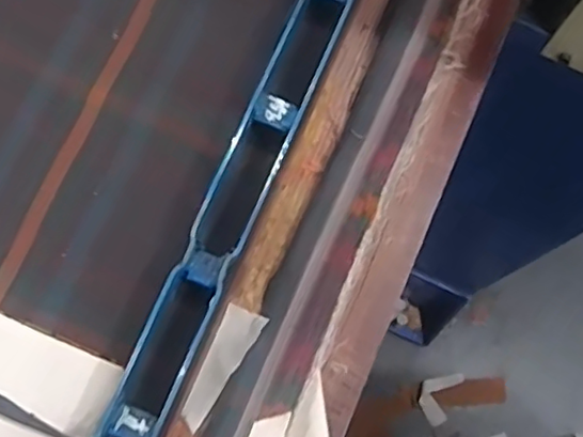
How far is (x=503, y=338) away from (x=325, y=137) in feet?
3.577

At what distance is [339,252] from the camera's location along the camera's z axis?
1.397 ft

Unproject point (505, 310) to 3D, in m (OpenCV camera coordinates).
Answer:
(0.467, 0.203, 1.411)

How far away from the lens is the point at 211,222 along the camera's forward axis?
431 mm

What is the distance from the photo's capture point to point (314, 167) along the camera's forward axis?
1.495ft

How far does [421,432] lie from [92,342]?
1.112 meters

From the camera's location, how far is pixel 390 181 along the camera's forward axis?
452 mm

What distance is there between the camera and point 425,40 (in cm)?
47.1

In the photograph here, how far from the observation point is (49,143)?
1.437 ft

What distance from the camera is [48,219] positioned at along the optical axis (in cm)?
42.3

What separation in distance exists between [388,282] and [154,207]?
162mm

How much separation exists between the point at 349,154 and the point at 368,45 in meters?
0.091

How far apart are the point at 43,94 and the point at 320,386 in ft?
0.877

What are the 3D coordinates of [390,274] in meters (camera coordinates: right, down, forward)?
(0.067, 0.039, 0.440)

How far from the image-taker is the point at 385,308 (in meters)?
0.433

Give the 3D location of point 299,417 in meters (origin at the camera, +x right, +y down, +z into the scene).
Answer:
(0.005, 0.126, 0.404)

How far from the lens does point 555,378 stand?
1.376 metres

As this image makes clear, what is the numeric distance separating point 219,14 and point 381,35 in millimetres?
117
